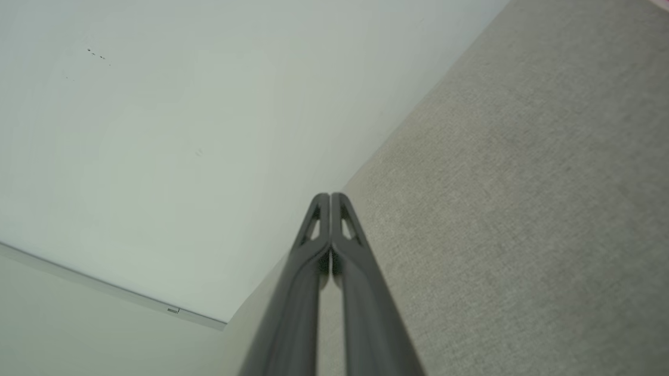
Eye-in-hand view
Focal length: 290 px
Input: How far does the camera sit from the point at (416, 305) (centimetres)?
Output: 22cm.
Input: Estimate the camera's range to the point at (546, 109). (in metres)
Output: 0.21m.
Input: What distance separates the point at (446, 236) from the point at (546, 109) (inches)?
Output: 5in.
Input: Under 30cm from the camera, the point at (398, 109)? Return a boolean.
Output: False
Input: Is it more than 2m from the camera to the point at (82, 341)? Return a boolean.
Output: False
